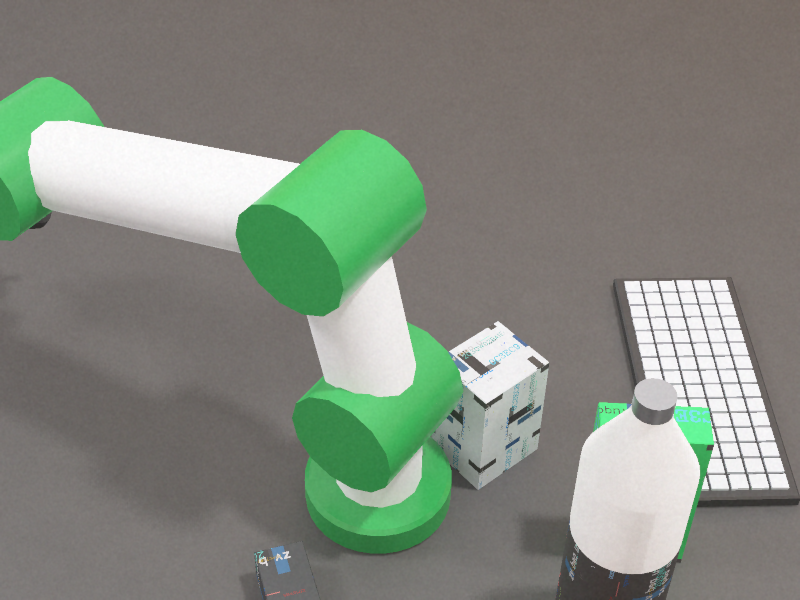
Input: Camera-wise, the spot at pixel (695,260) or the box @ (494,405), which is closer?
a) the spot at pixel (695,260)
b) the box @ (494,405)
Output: b)
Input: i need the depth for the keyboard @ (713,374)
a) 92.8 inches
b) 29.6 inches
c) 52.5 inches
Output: c)
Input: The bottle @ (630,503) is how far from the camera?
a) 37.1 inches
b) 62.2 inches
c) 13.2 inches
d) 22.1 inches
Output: a)
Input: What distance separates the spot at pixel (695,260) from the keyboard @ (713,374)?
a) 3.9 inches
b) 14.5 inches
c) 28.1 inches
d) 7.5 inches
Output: d)
